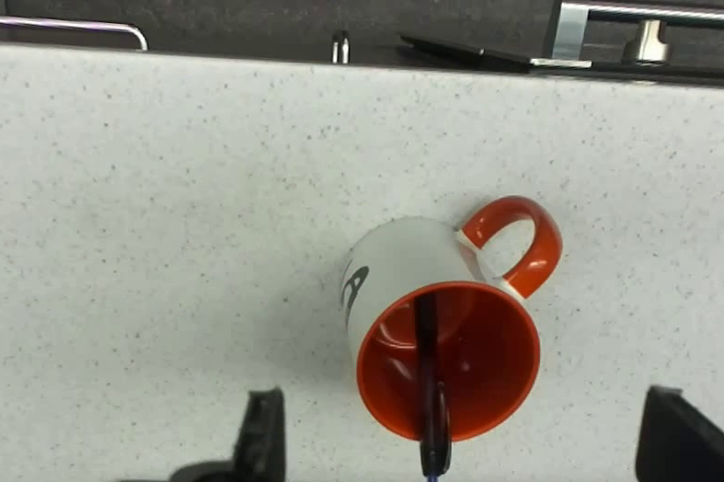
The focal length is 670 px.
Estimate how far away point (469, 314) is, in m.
0.375
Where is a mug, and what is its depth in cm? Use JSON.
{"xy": [414, 258], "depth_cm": 31.6}
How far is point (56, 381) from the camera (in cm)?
40.1
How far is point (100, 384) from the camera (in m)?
0.404
